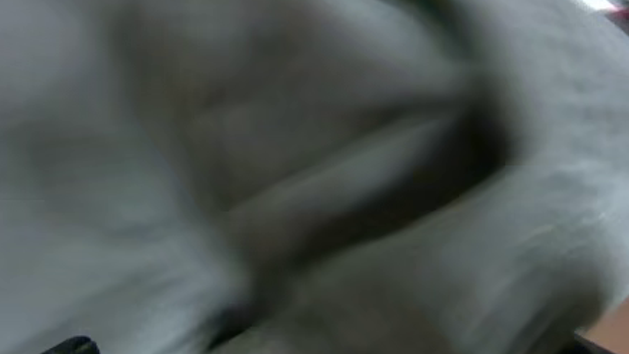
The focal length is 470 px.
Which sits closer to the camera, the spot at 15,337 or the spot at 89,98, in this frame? The spot at 15,337
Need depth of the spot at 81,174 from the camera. 9.2 inches
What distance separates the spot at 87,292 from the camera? 8.6 inches
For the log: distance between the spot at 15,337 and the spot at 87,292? 1.3 inches
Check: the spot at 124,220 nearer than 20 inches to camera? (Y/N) Y
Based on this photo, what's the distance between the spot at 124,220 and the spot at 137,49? 3.5 inches
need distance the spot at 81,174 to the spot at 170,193 1.7 inches
